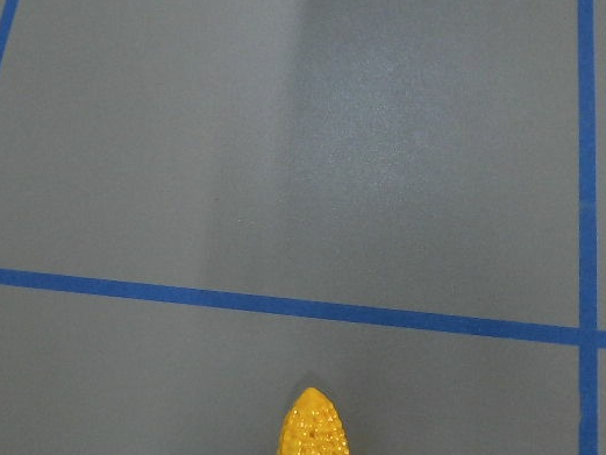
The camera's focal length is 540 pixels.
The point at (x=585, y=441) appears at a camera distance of 0.294 m.
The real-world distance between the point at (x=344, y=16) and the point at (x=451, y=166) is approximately 0.126 m.
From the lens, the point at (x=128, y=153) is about 0.351 m away.
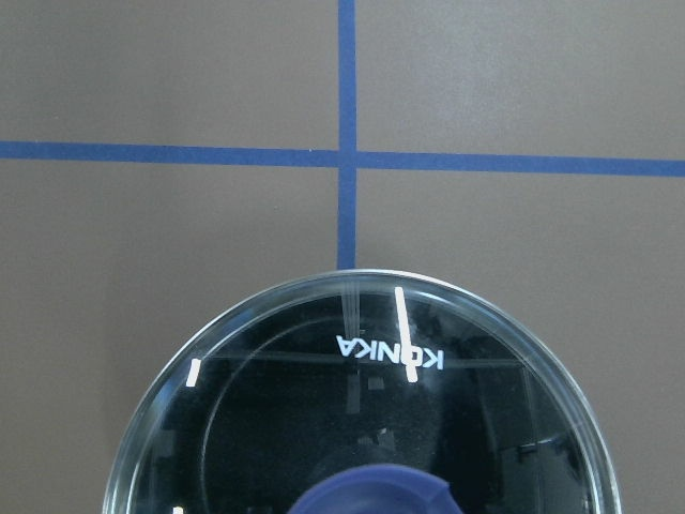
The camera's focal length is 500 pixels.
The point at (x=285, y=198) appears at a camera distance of 0.276 m.
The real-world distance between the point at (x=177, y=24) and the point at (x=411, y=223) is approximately 0.178 m.
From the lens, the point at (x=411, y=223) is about 0.277 m away.
